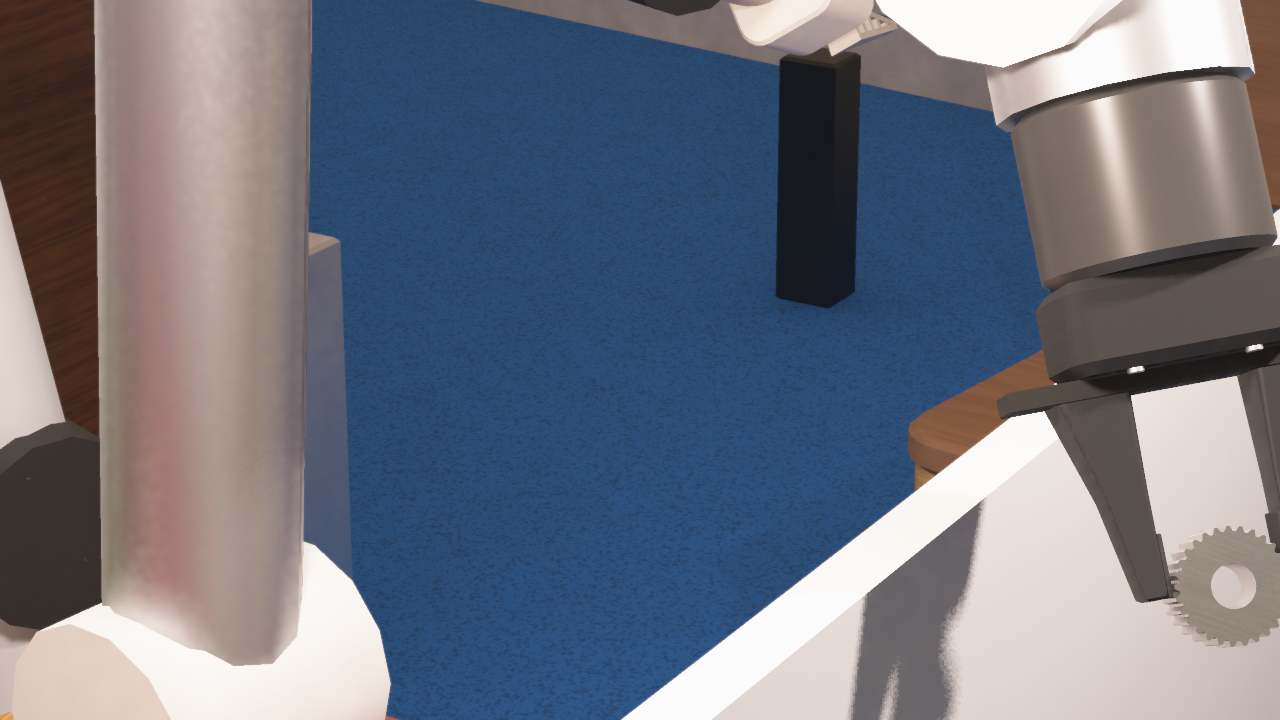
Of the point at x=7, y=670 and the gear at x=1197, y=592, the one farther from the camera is the point at x=7, y=670.
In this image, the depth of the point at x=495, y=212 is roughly 14ft.
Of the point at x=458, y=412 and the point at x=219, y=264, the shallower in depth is the point at x=219, y=264.
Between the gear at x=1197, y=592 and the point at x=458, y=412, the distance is 9ft.
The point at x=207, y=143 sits 4ft from the camera.
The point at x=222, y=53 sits 3ft from the camera.
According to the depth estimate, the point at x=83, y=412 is 10ft from the camera.
